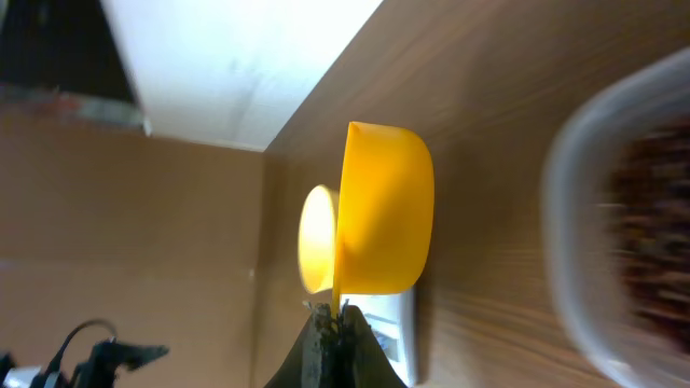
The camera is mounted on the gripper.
Measured from the camera, the farther of point <642, 186> and point <169, 317> is point <169, 317>.
From point <169, 317> to point <273, 318> it is 0.368 m.
The camera is separated from point <273, 318> by 0.881 m.
Between point <244, 348> and point <209, 53>, the more distant from the lens is point <244, 348>.
Measured from the camera, point <289, 223> is 0.825 m away.
Point <245, 299> appears at a camera distance of 1.105 m.
